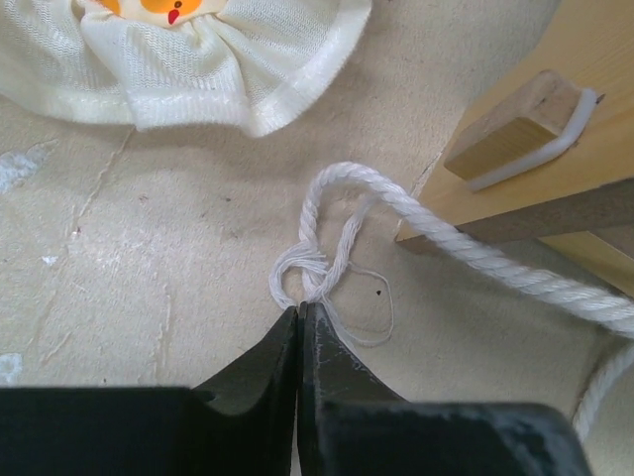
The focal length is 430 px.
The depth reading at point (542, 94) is 7.0 centimeters.
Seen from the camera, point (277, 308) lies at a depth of 15.3 centimeters.
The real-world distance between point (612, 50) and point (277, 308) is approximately 11.9 centimeters.
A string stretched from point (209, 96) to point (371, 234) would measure 7.9 centimeters.
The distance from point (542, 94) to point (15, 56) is 12.2 centimeters.
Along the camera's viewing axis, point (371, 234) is 15.8 centimeters out.
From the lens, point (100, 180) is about 15.1 centimeters away.
